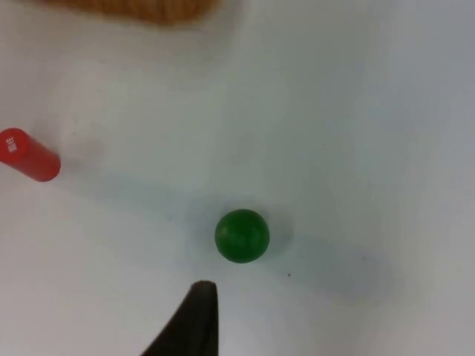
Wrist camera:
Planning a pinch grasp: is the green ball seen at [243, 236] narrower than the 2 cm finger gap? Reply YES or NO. NO
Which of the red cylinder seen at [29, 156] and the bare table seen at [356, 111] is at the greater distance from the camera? the bare table
